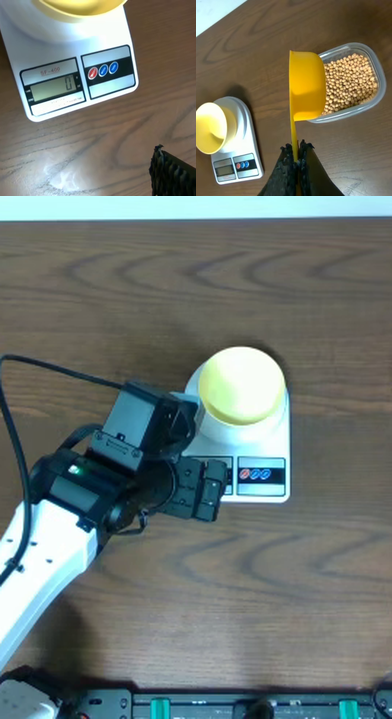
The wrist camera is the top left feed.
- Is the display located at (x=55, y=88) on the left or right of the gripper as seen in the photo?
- Looks like left.
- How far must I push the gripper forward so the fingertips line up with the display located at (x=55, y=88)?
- About 11.9 centimetres, forward only.
